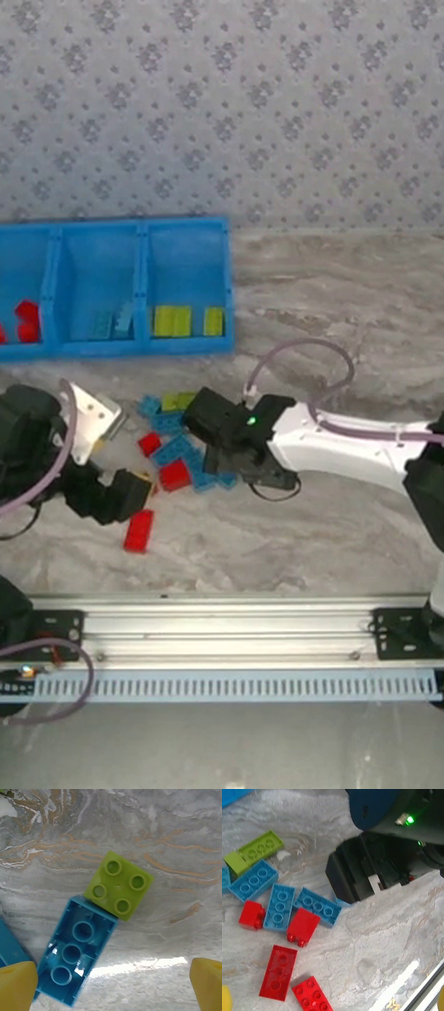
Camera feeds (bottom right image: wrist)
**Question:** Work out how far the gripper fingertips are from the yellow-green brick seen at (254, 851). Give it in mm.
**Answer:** 286

